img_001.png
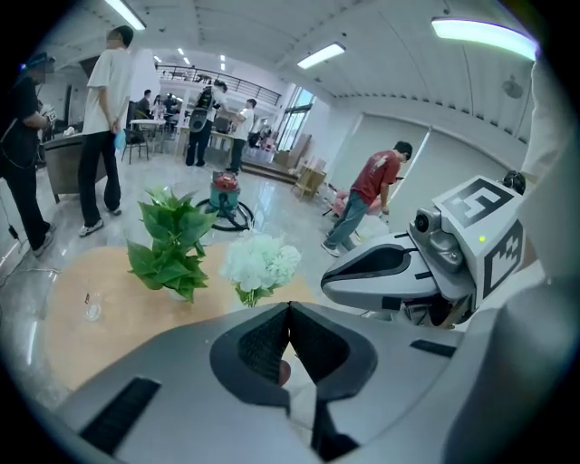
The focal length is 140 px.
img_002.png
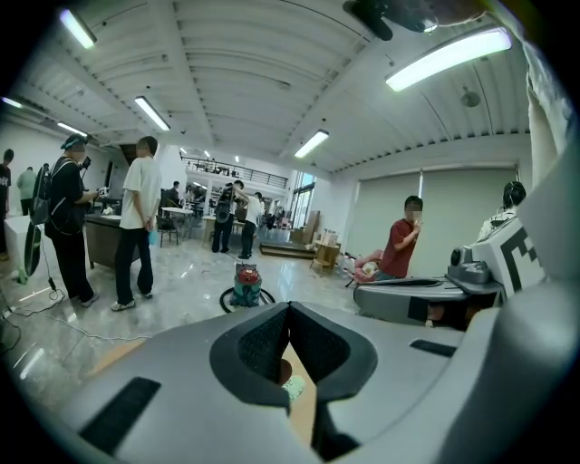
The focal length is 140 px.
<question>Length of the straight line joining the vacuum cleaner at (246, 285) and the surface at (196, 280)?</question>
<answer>Around 3.0 ft</answer>
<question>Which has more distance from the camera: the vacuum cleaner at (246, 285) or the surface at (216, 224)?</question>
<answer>The surface at (216, 224)</answer>
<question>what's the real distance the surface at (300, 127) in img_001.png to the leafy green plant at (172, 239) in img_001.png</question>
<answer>Around 17.5 ft</answer>
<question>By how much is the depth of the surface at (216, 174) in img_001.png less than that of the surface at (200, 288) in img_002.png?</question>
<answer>0.7 ft</answer>
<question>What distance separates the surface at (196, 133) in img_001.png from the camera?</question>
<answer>Around 6.4 ft</answer>
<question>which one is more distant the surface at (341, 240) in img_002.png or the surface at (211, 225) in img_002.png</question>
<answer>The surface at (341, 240) in img_002.png</answer>
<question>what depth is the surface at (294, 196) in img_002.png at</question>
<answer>Around 17.2 ft</answer>
